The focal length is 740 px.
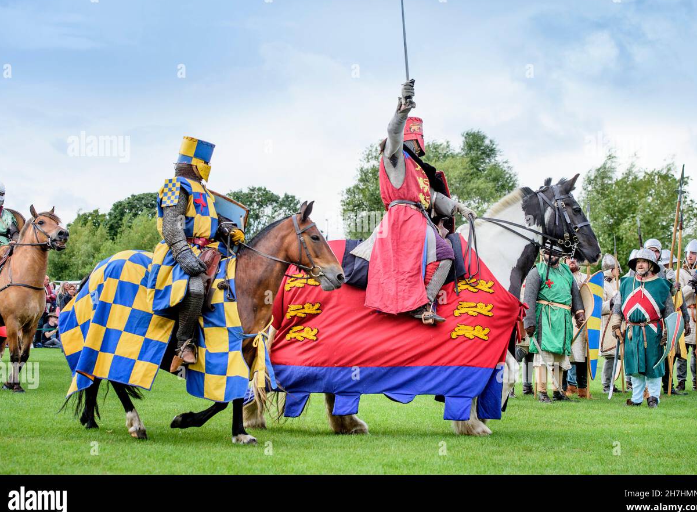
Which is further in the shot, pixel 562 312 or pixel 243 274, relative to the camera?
pixel 562 312

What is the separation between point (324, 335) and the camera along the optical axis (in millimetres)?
8073

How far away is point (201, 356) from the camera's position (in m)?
6.93

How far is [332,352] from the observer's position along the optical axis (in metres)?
8.01

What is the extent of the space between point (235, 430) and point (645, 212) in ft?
132

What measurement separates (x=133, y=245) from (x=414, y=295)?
4373 cm

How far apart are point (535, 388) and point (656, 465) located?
7.53 metres

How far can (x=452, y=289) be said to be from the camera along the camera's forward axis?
313 inches

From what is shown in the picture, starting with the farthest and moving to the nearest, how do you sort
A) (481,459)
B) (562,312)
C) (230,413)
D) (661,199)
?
(661,199)
(562,312)
(230,413)
(481,459)

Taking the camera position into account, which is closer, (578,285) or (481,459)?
(481,459)

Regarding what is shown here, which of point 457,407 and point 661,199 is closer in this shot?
point 457,407

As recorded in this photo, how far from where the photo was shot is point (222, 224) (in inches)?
287

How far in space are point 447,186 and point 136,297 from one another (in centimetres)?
358

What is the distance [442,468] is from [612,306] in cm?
942

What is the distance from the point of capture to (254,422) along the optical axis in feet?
28.2

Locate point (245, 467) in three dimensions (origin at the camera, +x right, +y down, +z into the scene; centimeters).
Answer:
(-81, 166, 582)

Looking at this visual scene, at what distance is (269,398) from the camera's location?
8.17 metres

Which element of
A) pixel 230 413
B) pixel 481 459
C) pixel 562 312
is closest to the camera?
pixel 481 459

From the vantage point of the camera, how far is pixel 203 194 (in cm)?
719

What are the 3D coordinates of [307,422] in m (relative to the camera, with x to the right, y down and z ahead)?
(-0.51, 2.09, 9.26)

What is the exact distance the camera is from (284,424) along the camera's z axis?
29.0ft

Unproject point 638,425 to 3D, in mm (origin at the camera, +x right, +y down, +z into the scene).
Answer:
(3605, 2113, 9144)

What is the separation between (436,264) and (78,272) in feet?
159
